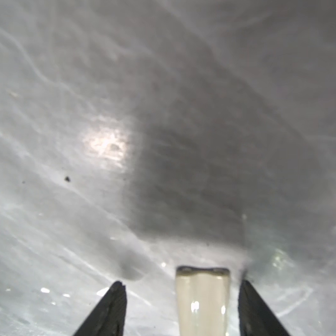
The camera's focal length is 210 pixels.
Q1. If the gripper were to line up with the cover plate @ (202, 310), would it shift left or right?
A1. Measured against the claw, the cover plate @ (202, 310) lies right.

